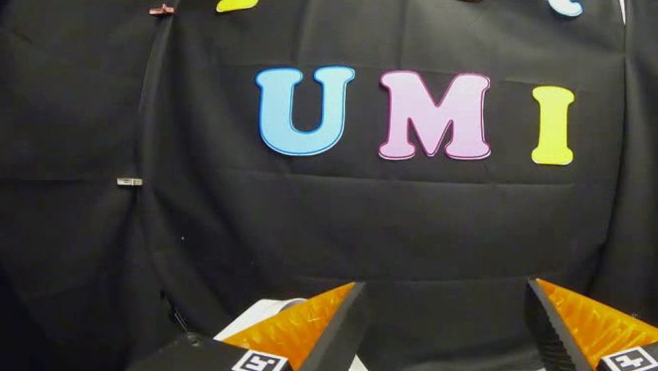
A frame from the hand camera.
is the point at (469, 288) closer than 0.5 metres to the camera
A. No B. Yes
A
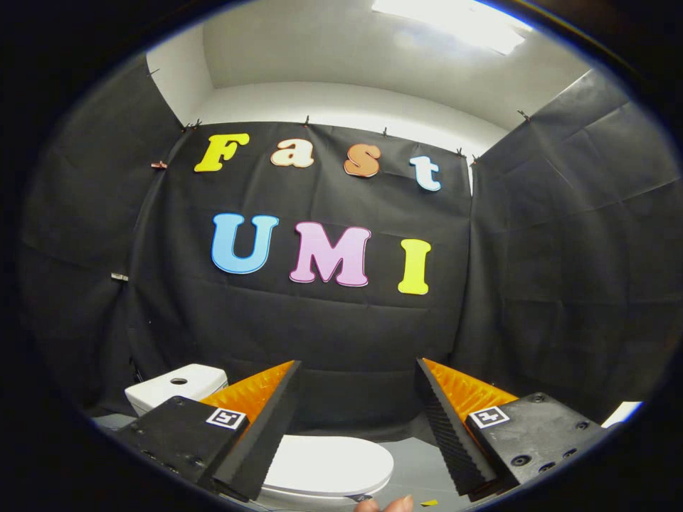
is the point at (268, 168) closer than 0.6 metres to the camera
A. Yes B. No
B
